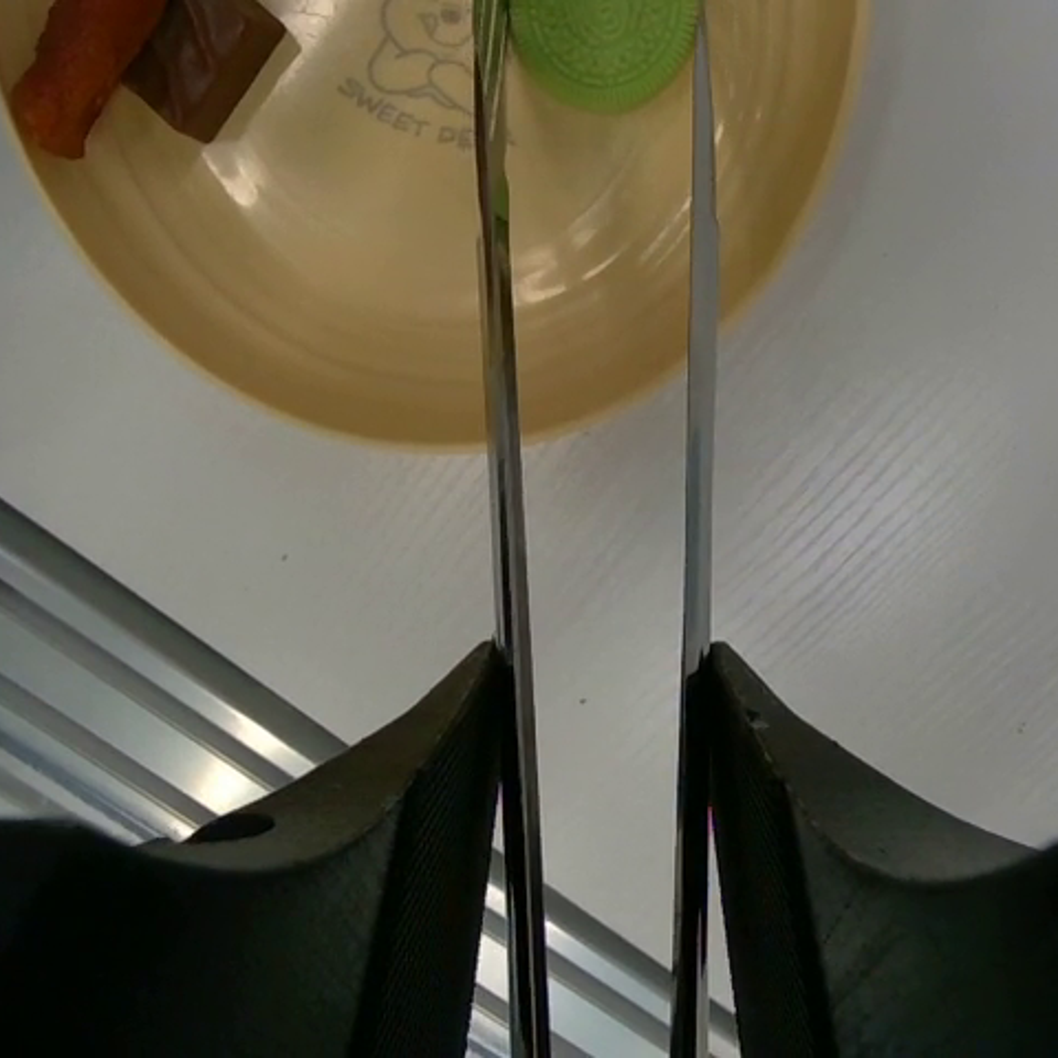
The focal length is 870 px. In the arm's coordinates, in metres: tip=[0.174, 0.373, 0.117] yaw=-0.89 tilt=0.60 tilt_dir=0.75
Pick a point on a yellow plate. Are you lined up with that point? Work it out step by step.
Yellow plate: at (298, 252)
Going straight down, the gripper lands at: (623, 508)
Gap right in the picture ≈ -0.086 m
Gap up in the picture ≈ 0.070 m
Picture right, in the arm's axes = (cos(yaw), sin(yaw)) = (cos(-0.89), sin(-0.89)) = (0.629, -0.777)
Picture up, in the arm's axes = (-sin(yaw), cos(yaw)) = (0.777, 0.629)
Move = gap right * picture right + gap up * picture up = -0.086 * (0.629, -0.777) + 0.070 * (0.777, 0.629) = (0.000, 0.111) m
New position = tip + move = (0.174, 0.373) + (0.000, 0.111) = (0.174, 0.484) m
Distance to move = sqrt(0.000^2 + 0.111^2) = 0.111 m
Lined up (within 0.02 m)? 0.111 >= 0.02, so no
